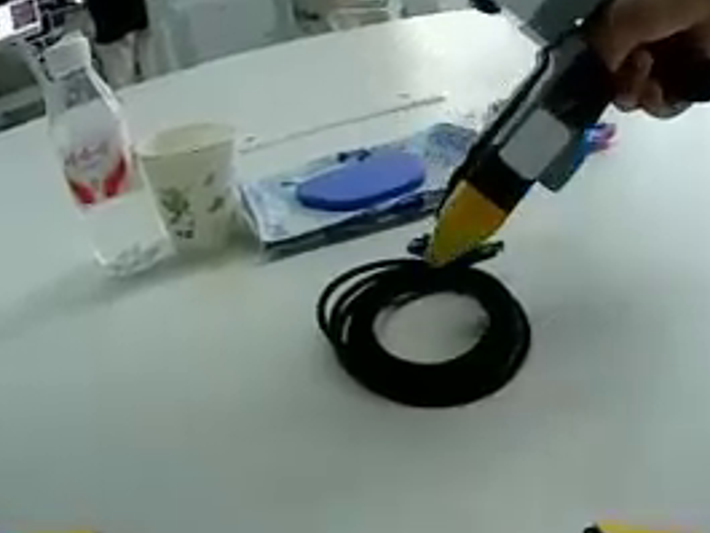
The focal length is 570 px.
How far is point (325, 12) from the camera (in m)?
3.550
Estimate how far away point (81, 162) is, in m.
0.345
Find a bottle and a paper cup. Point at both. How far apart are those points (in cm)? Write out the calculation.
Bottle: at (87, 119), depth ~ 33.9 cm
Paper cup: at (186, 159), depth ~ 36.2 cm
Difference in the image plane ~ 7.1 cm
Depth difference = 36.2 - 33.9 = 2.3 cm
Total distance = sqrt(difference in the image plane**2 + depth difference**2) = sqrt(7.1**2 + 2.3**2) = 7.5 cm
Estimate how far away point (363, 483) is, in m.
0.229
